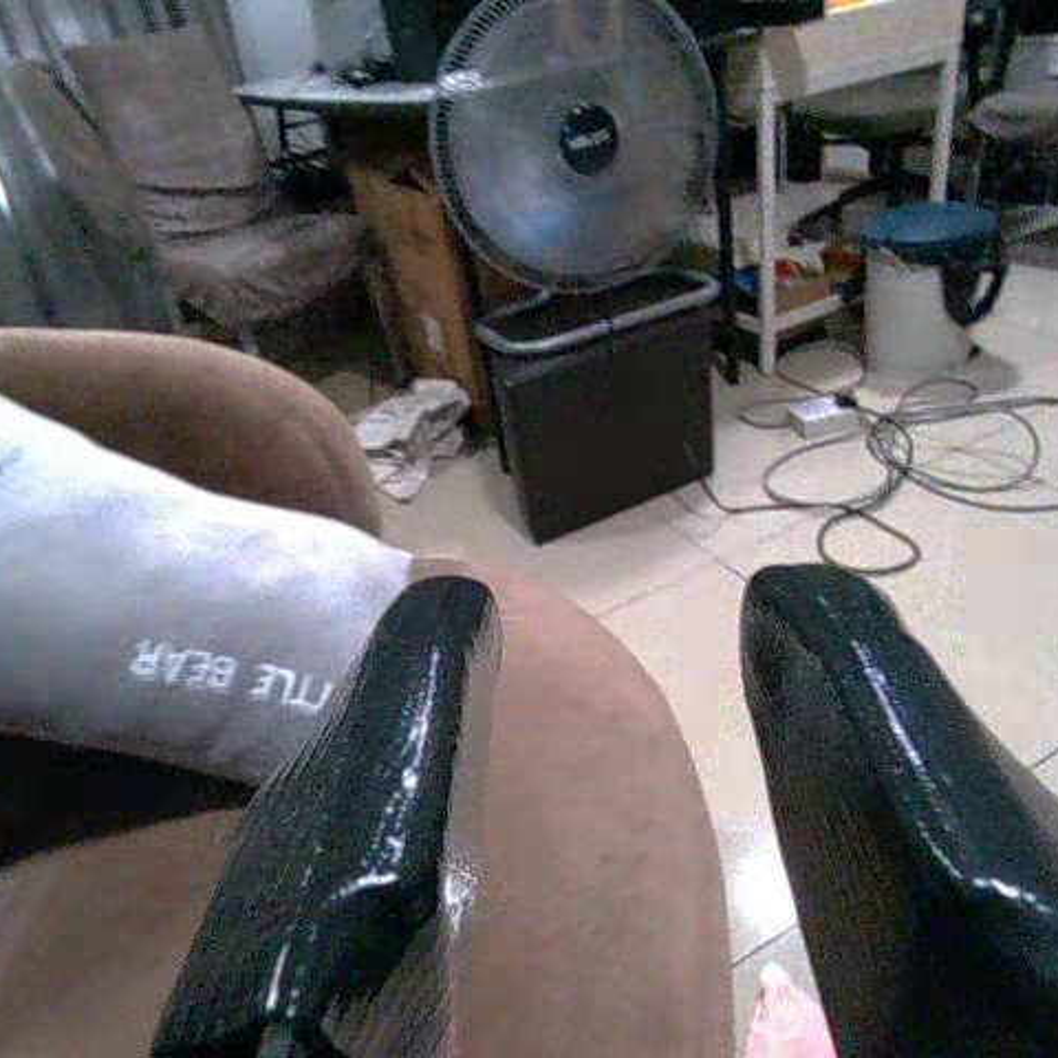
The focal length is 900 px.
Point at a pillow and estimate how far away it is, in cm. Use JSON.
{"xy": [40, 585], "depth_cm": 55.6}
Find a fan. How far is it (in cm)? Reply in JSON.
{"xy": [574, 120], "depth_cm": 132.7}
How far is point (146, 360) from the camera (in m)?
0.778
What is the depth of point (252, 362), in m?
0.829
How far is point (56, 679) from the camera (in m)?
0.550
